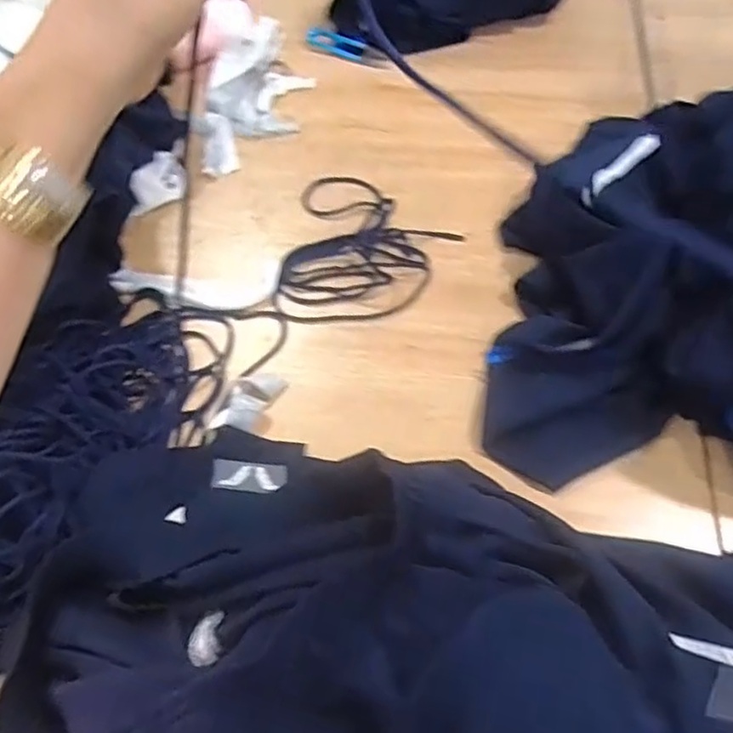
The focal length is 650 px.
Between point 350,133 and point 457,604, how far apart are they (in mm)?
587

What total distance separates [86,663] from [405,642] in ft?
0.625

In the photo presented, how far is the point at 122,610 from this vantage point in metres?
0.407

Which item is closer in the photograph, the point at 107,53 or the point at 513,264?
the point at 107,53

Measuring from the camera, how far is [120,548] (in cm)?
44.7

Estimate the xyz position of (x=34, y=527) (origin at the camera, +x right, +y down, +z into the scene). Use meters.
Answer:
(-0.233, 0.113, 0.456)

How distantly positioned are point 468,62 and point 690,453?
0.578 m

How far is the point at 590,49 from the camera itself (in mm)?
856

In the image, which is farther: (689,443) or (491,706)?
(689,443)

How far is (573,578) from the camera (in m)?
0.439

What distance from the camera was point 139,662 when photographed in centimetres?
38.4

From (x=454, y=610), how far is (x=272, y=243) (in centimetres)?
43.7

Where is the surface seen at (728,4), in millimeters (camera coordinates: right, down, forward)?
(475, -475, 852)

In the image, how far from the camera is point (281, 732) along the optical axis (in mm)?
333

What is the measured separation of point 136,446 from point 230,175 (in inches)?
14.03

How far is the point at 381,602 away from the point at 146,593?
151 mm

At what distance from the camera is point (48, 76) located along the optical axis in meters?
0.222

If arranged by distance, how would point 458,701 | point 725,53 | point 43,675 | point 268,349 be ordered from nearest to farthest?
point 458,701 < point 43,675 < point 268,349 < point 725,53

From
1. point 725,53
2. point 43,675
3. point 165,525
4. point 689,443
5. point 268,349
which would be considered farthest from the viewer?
point 725,53

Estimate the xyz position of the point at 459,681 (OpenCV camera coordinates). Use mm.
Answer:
(52, 177, 364)

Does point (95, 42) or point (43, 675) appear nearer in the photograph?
point (95, 42)

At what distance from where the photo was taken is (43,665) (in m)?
0.405

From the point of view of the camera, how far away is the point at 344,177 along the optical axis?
0.755m
